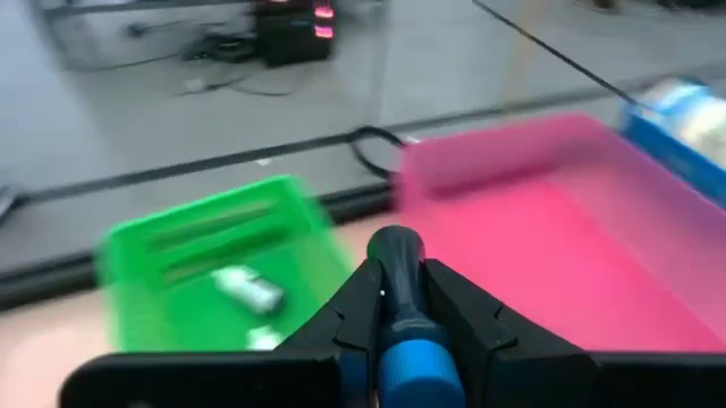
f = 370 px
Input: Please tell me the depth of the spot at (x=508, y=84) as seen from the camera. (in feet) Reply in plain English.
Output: Measured from the camera, the spot at (x=508, y=84) is 7ft away.
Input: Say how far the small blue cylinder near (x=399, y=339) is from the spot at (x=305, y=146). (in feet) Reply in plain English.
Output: The direct distance between the small blue cylinder near (x=399, y=339) and the spot at (x=305, y=146) works out to 5ft.
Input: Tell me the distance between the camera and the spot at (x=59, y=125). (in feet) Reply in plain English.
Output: From where the picture was taken, the spot at (x=59, y=125) is about 5ft away.
